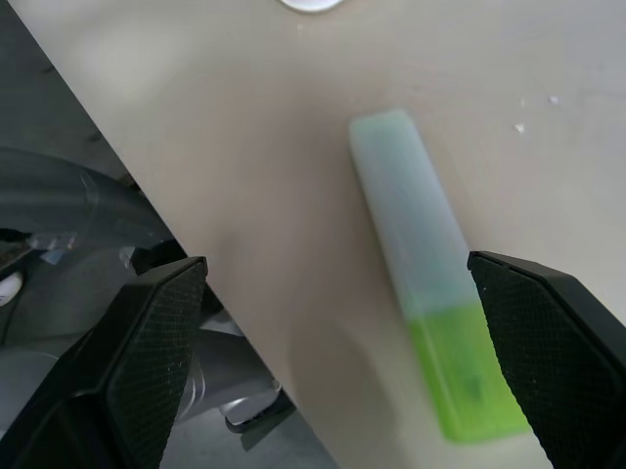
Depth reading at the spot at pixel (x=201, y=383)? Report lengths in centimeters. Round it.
41 centimeters
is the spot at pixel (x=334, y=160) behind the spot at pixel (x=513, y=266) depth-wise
yep
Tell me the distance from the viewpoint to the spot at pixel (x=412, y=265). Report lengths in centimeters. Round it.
16 centimeters
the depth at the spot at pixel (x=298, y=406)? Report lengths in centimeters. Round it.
14 centimeters
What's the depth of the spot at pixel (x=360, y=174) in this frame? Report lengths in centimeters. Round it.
18 centimeters
